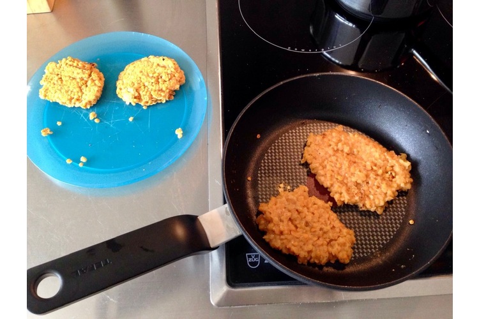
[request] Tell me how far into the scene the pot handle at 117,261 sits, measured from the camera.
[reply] 425 mm.
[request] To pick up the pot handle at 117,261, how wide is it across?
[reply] 37 mm.
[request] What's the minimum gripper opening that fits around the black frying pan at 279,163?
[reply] 212 mm.
